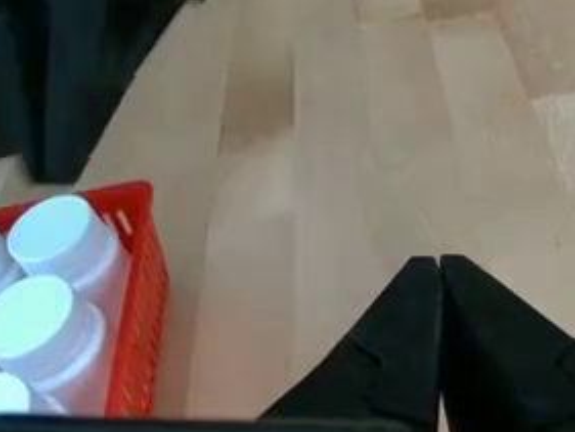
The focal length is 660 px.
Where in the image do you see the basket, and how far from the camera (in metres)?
(140, 306), 0.289 metres

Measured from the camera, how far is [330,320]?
0.306 meters

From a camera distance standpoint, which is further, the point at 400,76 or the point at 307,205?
the point at 400,76

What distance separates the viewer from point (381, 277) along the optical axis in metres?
0.314

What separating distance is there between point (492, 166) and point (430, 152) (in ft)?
0.117

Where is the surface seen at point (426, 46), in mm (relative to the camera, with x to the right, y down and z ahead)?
(93, -113, 429)

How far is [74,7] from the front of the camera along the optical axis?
19.8cm

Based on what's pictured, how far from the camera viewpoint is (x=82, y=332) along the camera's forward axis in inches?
10.38

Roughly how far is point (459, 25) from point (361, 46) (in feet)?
0.224

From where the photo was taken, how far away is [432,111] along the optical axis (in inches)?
15.08

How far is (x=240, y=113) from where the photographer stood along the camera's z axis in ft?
1.394

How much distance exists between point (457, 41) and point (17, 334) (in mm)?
312

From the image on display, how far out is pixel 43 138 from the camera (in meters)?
0.219

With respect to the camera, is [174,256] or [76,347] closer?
[76,347]

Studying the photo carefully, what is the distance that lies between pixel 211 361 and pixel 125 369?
0.056 meters

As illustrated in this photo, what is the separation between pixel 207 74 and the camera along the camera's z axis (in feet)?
1.525

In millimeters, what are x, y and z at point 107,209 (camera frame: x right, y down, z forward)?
(-83, -3, 321)

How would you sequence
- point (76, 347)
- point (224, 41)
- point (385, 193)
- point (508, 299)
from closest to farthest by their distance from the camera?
1. point (508, 299)
2. point (76, 347)
3. point (385, 193)
4. point (224, 41)
